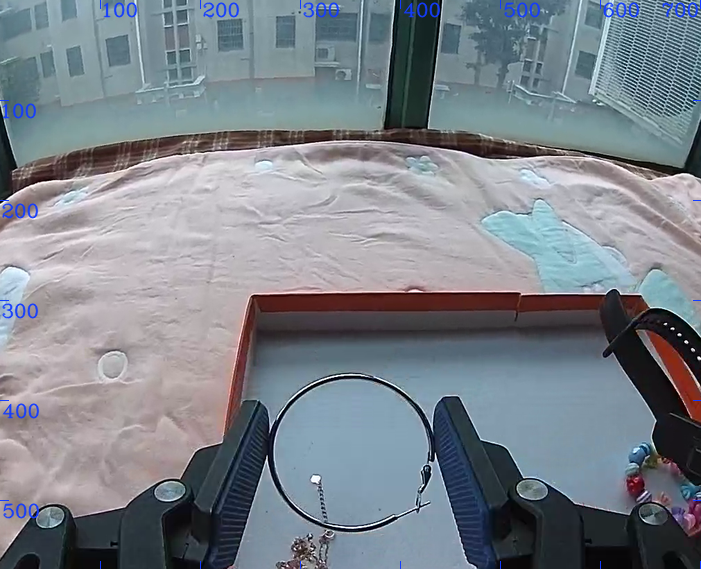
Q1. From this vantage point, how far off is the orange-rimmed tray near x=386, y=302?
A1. Approximately 28 centimetres.

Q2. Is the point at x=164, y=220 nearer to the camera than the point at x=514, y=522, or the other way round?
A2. The point at x=514, y=522.

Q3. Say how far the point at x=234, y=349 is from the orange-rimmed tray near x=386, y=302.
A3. Approximately 10 centimetres.

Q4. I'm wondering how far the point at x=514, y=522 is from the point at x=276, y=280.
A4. Approximately 28 centimetres.

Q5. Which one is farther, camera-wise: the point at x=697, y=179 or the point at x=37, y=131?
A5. The point at x=697, y=179.

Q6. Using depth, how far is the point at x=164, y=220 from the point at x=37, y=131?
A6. Approximately 33 centimetres.

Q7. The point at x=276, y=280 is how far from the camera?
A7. Approximately 33 centimetres.

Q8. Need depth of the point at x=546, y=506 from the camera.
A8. Approximately 7 centimetres.

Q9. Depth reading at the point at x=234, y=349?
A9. Approximately 27 centimetres.

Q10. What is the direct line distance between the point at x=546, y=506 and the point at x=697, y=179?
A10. Approximately 80 centimetres.

